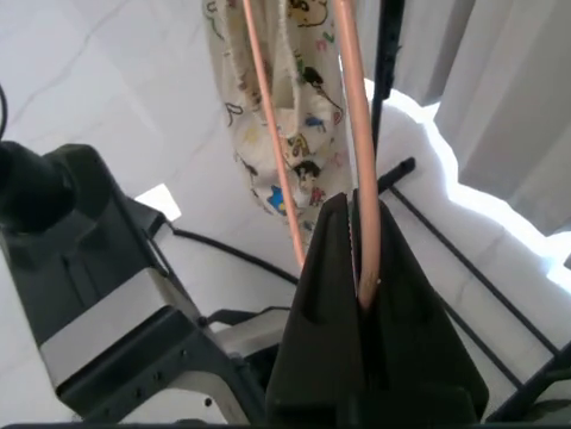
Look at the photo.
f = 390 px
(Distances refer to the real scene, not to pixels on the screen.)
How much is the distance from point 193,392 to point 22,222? 26.3 cm
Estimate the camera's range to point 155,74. 153.9 cm
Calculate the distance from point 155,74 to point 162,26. 25.5 cm
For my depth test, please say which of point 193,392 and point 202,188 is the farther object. Point 202,188
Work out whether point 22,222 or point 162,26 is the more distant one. Point 162,26
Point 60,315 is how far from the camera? 42.0 cm
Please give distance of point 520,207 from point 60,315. 118.4 cm
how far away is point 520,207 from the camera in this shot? 110.9 cm
